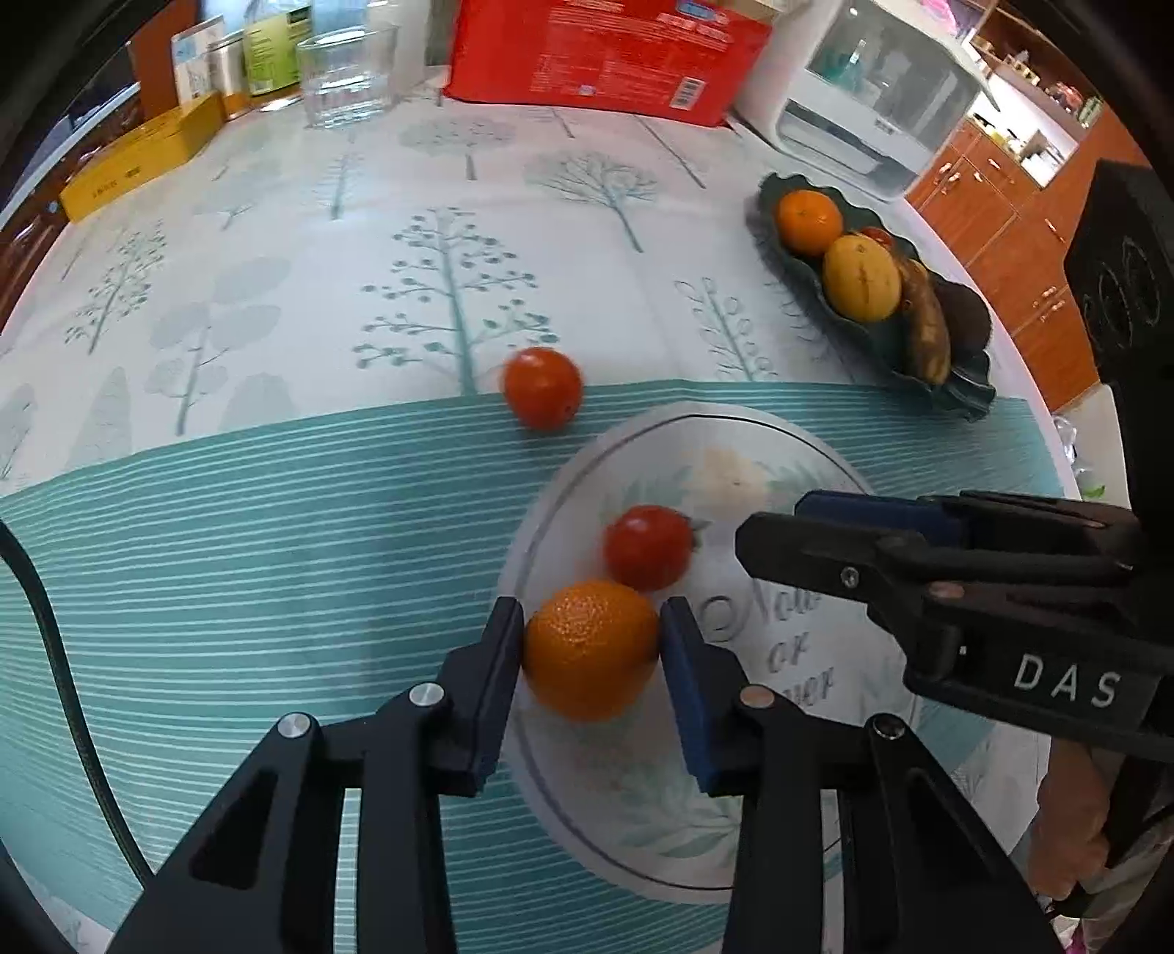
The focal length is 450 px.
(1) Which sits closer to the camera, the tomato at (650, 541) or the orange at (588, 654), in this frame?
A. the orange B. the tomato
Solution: A
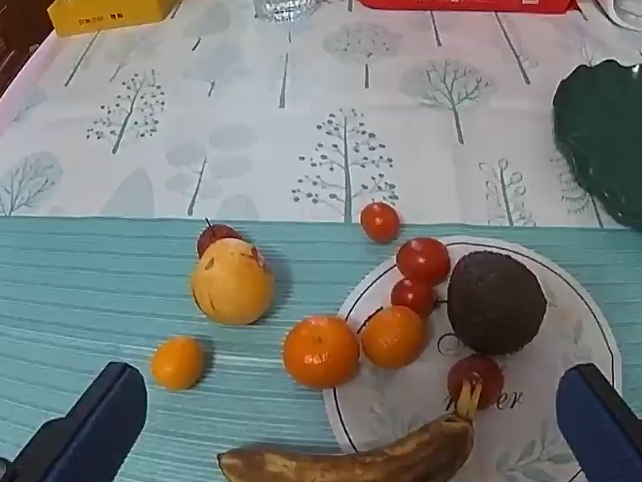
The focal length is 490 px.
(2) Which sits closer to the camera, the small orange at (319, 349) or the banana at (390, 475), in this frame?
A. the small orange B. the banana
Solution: B
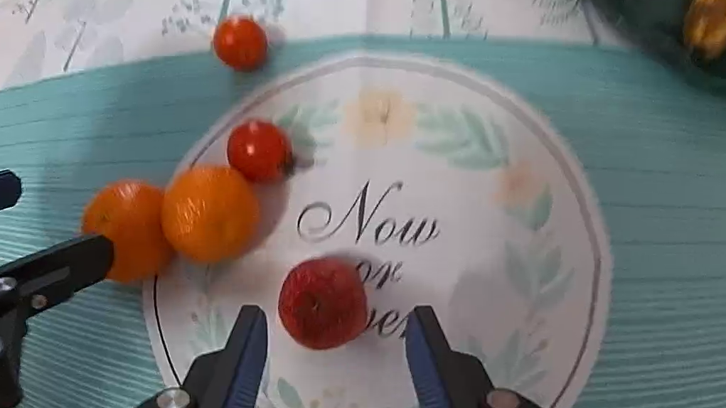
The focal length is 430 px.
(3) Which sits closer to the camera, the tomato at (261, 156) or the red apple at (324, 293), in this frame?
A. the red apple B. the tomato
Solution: A
